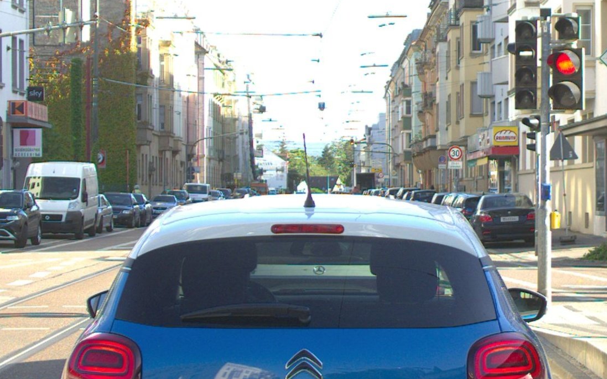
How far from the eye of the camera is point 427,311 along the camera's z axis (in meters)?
5.96

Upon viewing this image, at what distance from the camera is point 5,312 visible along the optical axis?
23599 mm

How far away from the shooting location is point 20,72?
70.7 metres

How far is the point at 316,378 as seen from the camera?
585cm

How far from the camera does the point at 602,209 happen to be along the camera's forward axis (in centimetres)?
5887

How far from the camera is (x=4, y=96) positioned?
219ft

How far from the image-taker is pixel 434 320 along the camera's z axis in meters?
6.01

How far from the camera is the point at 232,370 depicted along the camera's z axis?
5874mm

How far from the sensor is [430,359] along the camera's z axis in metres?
5.91
